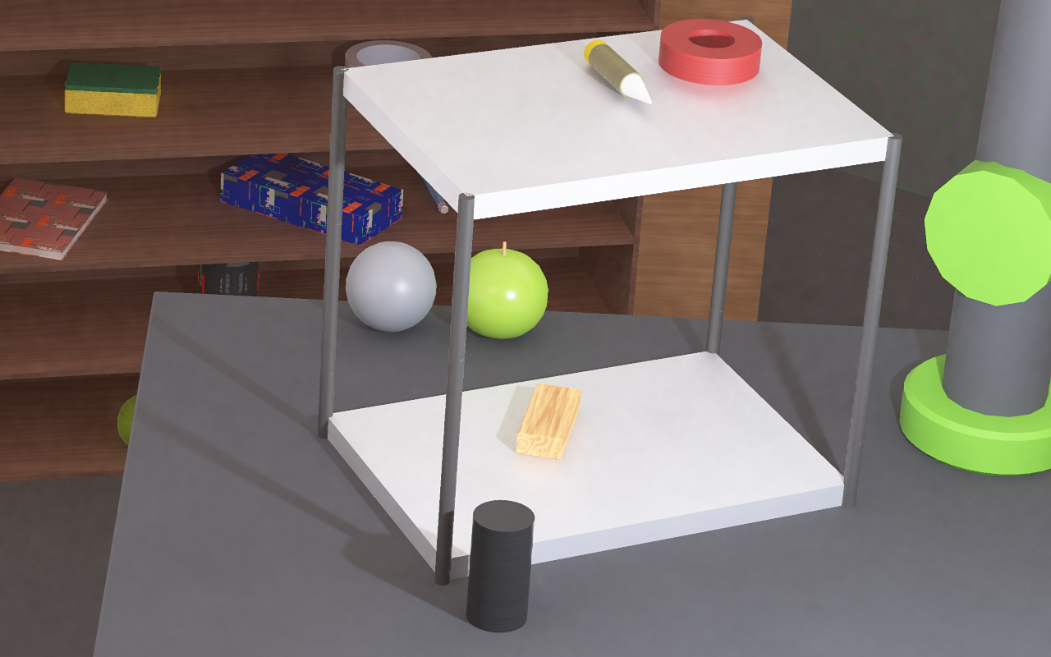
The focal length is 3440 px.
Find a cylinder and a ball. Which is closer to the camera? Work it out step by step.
Cylinder: at (500, 566), depth ≈ 216.5 cm
Ball: at (391, 287), depth ≈ 250.1 cm
Depths: 216.5 < 250.1
Closer: cylinder
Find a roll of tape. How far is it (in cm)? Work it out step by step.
Pixel: (709, 52)
Opposite edges: (659, 47), (760, 57)
Apparent span = √((760 − 659)² + (57 − 47)²) = 101 px
Actual span ≈ 6.8 cm
Depth = focal length × actual span / apparent span = 3440 × 6.8 / 101 = 231.6 cm
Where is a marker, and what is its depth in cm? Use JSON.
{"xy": [616, 71], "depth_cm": 226.0}
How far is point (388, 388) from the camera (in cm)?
246.6
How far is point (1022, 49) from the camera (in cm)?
229.2
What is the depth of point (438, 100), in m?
2.236
